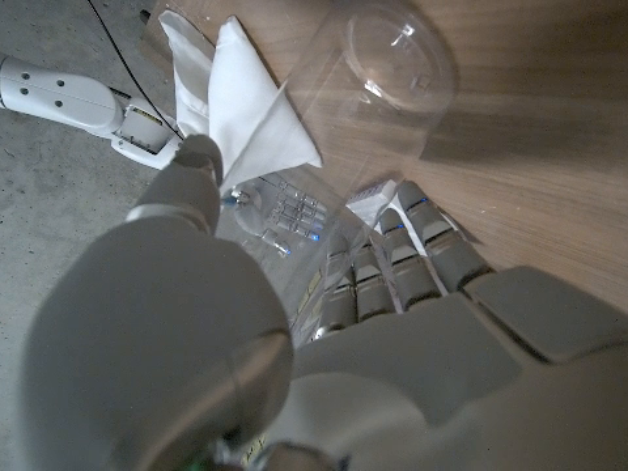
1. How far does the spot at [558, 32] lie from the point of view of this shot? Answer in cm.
8.3cm
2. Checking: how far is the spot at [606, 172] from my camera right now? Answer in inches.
4.4in
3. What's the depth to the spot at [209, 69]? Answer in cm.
30.5cm
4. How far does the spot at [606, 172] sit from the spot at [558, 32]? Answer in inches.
2.5in
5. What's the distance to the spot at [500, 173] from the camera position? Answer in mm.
162mm
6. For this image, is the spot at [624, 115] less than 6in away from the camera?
yes
